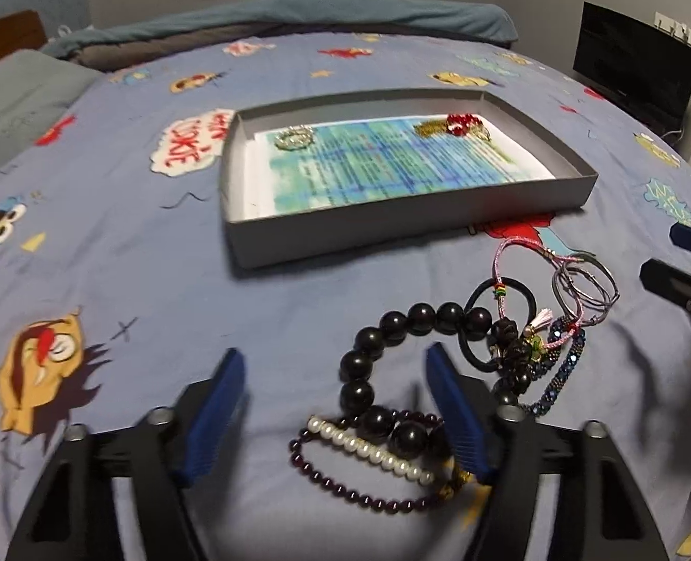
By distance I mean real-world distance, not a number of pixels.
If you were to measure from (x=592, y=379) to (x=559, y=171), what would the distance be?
209mm

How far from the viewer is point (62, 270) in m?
0.174

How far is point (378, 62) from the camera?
524mm

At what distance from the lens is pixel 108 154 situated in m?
0.285

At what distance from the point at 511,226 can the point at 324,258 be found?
136 millimetres

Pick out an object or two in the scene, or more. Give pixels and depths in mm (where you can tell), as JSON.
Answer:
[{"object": "pearl strand", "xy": [372, 452]}, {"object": "black bead bracelet", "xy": [387, 343]}, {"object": "dark purple bead string", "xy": [361, 490]}, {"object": "grey shallow box", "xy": [403, 224], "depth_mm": 185}, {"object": "dark TV", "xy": [635, 69]}]

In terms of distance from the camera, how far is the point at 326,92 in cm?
39.1

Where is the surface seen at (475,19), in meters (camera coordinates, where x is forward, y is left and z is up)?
(0.819, -0.501, 0.968)

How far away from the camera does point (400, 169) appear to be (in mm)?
251

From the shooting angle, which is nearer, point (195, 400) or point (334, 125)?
point (195, 400)

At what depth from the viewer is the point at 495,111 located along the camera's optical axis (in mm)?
308

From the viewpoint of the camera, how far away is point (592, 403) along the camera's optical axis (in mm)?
119

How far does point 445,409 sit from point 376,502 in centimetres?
4.9

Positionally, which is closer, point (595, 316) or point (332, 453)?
point (332, 453)

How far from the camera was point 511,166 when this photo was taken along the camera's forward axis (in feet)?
0.857

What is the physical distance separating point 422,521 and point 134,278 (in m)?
0.208

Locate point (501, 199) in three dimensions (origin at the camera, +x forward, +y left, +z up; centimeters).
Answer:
(19.0, -10.5, 5.3)

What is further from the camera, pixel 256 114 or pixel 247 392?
pixel 256 114
